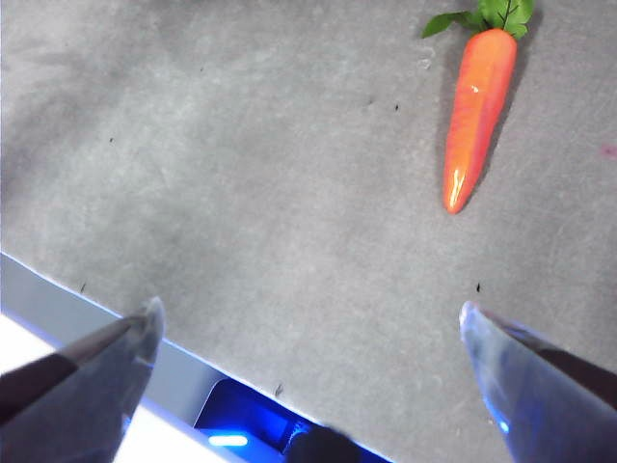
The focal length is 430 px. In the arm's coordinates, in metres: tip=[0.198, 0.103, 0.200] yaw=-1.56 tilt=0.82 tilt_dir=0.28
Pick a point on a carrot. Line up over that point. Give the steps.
Carrot: pixel (497, 21)
Where the gripper would land: (387, 373)
Offset right in the picture: about 0.106 m
Offset up in the picture: about 0.256 m
Picture right, in the arm's axes = (cos(yaw), sin(yaw)) = (cos(-1.56), sin(-1.56)) = (0.011, -1.000)
Picture up, in the arm's axes = (-sin(yaw), cos(yaw)) = (1.000, 0.011)
Move = offset right * picture right + offset up * picture up = 0.106 * (0.011, -1.000) + 0.256 * (1.000, 0.011) = (0.257, -0.103) m
Goal = tip + move = (0.198, 0.103) + (0.257, -0.103) = (0.455, 0.000) m
Length of the move = sqrt(0.257^2 + (-0.103)^2) = 0.277 m
Lined up before the move (within 0.02 m)? 0.277 >= 0.02, so no
